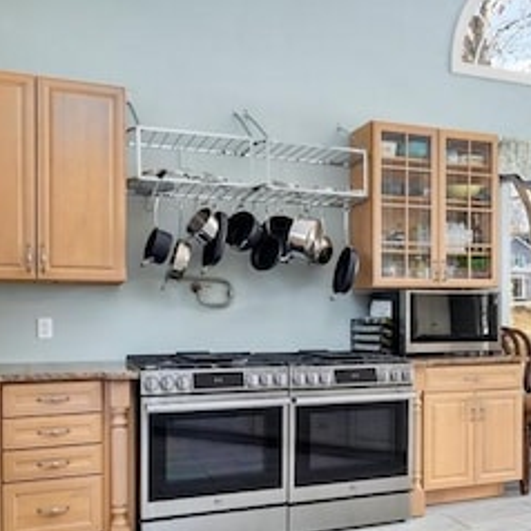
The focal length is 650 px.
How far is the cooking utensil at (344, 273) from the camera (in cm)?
376.6
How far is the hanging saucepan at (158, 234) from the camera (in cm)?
337.1
